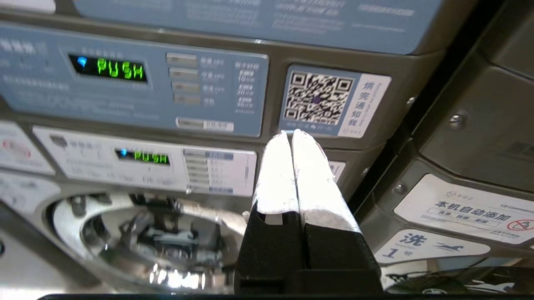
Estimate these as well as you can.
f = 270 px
Please work out how wide the QR sticker is. (Unit: mm) Just the number.
=> 63
Please tell me the depth of the QR sticker as seen from the camera. (Unit: mm) Just the number.
=> 275
